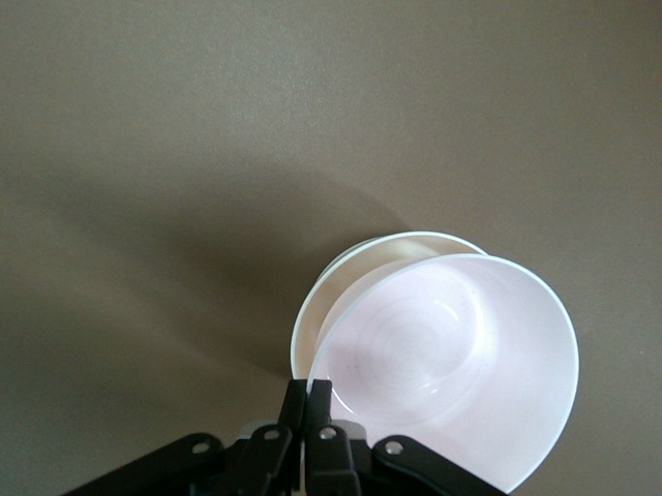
What's the depth of the surface at column 452, row 351 in this frame (cm)?
21.6 cm
does the pale pink plastic bowl at column 444, row 362 exceed 30 cm in distance from the camera
(Y/N)
N
If you stretched a string from the surface at column 13, row 135 straight to the pale pink plastic bowl at column 444, row 362, how long would it be (cm)?
24.0 cm
State how much farther from the camera the surface at column 39, row 439 is than the surface at column 13, row 135. Give it in cm.
3.6 cm
